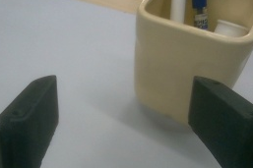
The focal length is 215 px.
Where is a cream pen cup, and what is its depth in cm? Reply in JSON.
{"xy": [192, 55], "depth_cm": 14.8}
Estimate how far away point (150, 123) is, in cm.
21.9
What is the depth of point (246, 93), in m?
0.23
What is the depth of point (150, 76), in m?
0.19
